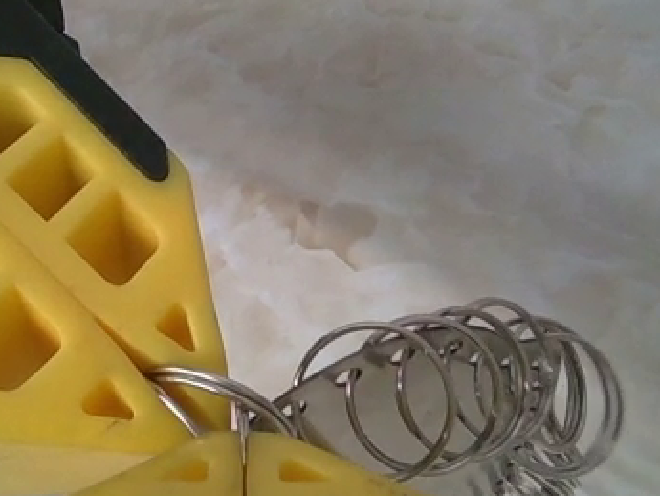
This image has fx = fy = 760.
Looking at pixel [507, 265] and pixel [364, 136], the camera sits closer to pixel [507, 265].
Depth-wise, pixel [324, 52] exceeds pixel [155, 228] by 0.276 m.
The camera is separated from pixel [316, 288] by 0.312 m.
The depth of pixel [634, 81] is 0.299 m.
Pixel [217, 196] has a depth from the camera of 0.360 m.
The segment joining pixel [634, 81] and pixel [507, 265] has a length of 0.089 m.
